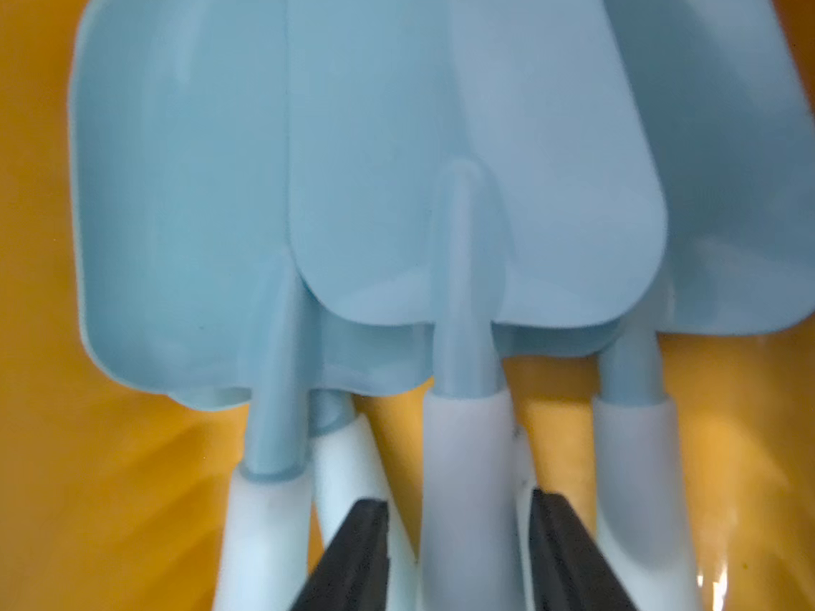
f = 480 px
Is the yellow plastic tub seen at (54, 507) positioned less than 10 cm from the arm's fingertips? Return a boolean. true
